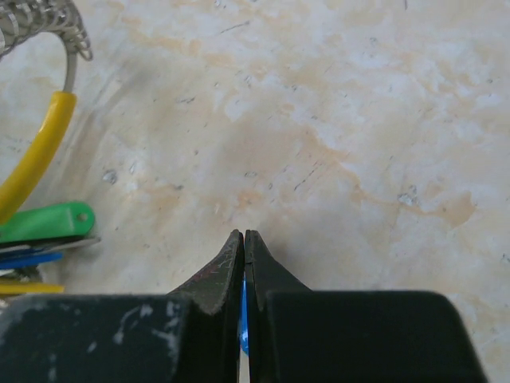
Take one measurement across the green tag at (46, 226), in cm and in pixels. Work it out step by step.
Physical size ≈ 1.7 cm
Endpoints: (45, 207), (48, 238)
Size in the image = √((48 - 45)² + (238 - 207)²) = 31 px
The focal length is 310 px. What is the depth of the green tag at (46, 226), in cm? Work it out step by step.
Depth = focal length × physical size / size in the image = 310 × 1.7 / 31 = 17.0 cm
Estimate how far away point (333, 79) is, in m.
0.183
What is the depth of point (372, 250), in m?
0.165
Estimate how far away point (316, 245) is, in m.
0.169
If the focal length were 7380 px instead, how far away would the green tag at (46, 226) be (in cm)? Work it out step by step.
Depth = focal length × physical size / size in the image = 7380 × 1.7 / 31 = 404.7 cm
